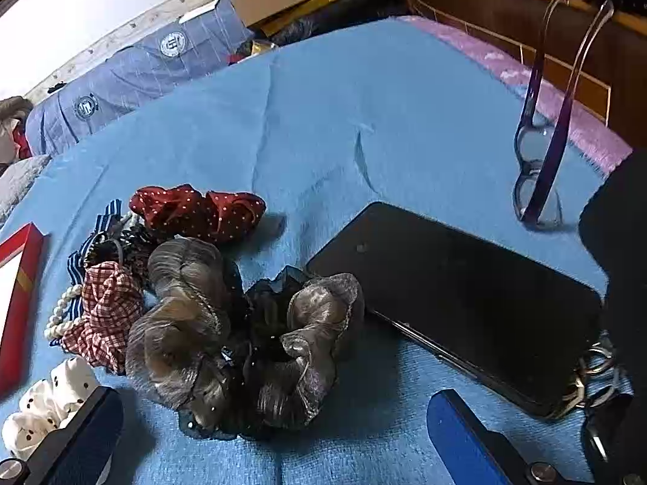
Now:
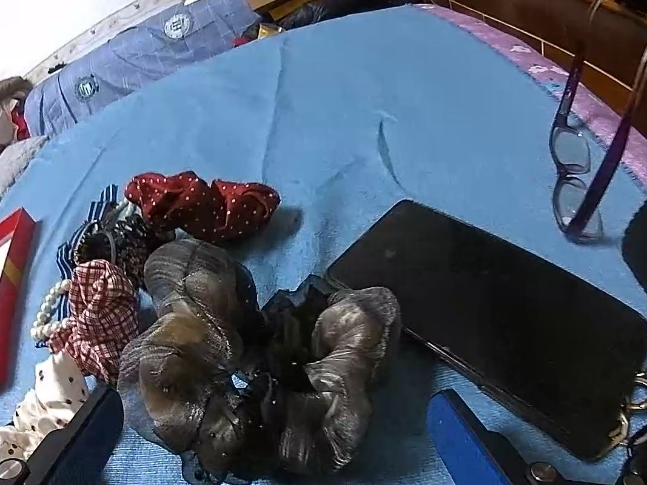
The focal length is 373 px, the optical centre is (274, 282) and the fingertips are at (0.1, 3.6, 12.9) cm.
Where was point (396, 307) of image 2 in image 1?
[358, 289]
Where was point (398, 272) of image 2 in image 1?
[367, 264]
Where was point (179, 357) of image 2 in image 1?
[176, 330]
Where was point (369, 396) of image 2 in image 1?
[335, 361]
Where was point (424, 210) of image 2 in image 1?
[393, 210]
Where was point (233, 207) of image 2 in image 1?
[224, 214]
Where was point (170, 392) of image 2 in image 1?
[169, 359]
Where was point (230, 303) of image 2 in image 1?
[219, 289]
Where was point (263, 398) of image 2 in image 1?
[244, 361]
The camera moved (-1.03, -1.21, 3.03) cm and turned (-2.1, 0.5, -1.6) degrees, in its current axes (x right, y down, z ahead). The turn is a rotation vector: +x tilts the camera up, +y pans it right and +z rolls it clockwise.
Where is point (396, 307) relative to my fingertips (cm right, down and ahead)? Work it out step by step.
Match in image 1: (358, 289)
Lens distortion: too large to triangulate
Depth by eye ≈ 14.1 cm
Right of the camera ≈ 4.8 cm
Down from the camera ≈ 1.0 cm
From the fingertips = (right, down, depth) - fingertips = (4.8, 1.0, 14.1) - (0.1, 3.6, 12.9) = (4.7, -2.6, 1.2) cm
Would the fingertips close on that exact spot? no
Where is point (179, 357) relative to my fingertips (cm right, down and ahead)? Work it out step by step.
Match in image 1: (176, 330)
Lens distortion: small
With the camera's turn undone = (176, 330) rotated by (2.1, -0.5, 1.6) degrees = (172, 313)
Disparity in y = 313 - 357 = -44 px
Pixels from centre = 313 - 282 = 31 px
Depth = (focal length × move down - pixels from centre × move ahead) / disparity = (373 × (-1.21) - 31 × 3.03) / (-44) = (-451.33 - 93.93) / (-44) = -545.26 / (-44) = 12.4 cm
Right of the camera ≈ -3.3 cm
Down from the camera ≈ 2.6 cm
From the fingertips = (right, down, depth) - fingertips = (-3.3, 2.6, 12.4) - (0.1, 3.6, 12.9) = (-3.4, -1.0, -0.5) cm
Would the fingertips close on that exact spot? maybe
